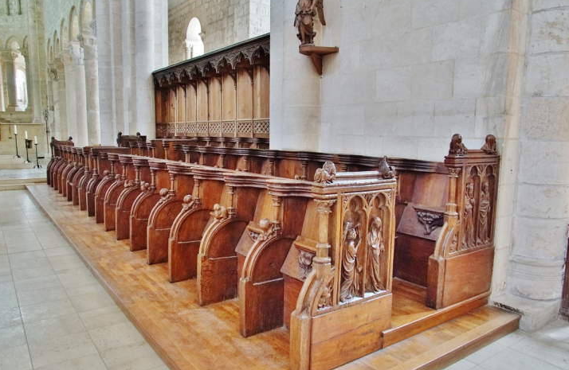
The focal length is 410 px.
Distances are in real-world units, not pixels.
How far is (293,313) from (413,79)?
261 cm

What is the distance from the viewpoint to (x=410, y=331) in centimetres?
227

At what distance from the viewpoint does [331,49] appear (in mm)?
4476

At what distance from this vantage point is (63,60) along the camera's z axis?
16.0m

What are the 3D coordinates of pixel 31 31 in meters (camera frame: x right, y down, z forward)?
(-12.03, -7.31, 19.36)

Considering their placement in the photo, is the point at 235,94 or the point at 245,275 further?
the point at 235,94

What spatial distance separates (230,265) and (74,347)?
3.30ft

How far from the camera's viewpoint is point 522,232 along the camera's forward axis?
2.93 meters

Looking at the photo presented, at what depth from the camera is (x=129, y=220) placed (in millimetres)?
4072

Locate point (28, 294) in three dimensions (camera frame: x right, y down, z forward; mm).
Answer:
(-1982, 851, 3153)

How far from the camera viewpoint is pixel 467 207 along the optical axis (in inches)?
105

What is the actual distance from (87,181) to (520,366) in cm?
566

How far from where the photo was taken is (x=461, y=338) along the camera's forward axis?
2.29 meters

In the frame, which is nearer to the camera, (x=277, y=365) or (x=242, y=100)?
(x=277, y=365)

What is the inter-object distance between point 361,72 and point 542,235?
228cm

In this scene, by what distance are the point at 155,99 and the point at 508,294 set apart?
29.9ft

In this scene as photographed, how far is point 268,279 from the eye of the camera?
2277 millimetres

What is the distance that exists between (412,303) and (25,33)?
23.6m

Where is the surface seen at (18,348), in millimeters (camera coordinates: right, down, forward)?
(-1531, 946, 2348)

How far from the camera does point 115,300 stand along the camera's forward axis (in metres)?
2.91

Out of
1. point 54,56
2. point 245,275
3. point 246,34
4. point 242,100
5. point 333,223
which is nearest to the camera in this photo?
point 333,223

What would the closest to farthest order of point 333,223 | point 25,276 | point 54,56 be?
point 333,223, point 25,276, point 54,56
